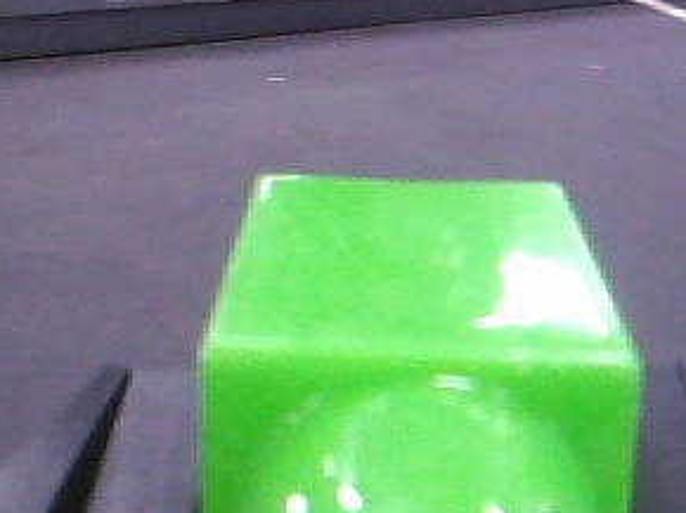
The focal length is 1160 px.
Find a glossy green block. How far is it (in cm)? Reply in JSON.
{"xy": [422, 362], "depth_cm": 9.7}
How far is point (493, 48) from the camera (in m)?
1.13
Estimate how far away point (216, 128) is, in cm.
91.4
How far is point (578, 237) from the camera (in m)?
0.12
